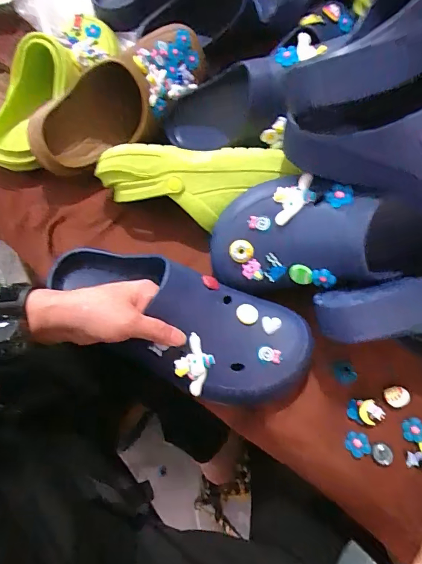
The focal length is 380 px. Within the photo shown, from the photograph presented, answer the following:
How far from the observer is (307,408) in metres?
0.432

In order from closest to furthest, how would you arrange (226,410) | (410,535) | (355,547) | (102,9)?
(355,547) < (410,535) < (226,410) < (102,9)

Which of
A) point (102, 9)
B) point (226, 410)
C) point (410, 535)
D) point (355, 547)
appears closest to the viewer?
point (355, 547)

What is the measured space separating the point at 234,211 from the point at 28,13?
53.2 centimetres

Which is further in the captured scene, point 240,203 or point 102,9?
point 102,9

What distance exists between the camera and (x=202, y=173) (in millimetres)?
459

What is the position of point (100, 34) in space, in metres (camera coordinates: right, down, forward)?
(-0.167, -0.374, 0.583)

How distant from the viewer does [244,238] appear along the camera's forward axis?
422 mm

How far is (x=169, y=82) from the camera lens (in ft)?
1.741

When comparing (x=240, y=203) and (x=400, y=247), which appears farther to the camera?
(x=240, y=203)

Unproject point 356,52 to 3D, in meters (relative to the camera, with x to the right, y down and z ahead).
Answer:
(0.119, -0.186, 0.314)

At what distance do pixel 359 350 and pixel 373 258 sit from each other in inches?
4.24

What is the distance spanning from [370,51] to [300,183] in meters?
0.129

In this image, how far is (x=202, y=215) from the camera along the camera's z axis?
47.5 centimetres

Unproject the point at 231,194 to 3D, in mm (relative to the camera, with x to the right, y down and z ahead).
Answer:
(25, -106, 467)

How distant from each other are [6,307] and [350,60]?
1.201 feet

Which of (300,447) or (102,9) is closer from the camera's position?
(300,447)

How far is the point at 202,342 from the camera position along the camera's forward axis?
39.0 cm

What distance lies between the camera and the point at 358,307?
35.1 cm

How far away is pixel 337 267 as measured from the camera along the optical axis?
1.284 ft

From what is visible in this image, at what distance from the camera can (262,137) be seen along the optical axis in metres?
0.463

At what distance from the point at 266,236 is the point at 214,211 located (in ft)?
0.292

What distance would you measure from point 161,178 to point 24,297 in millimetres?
208
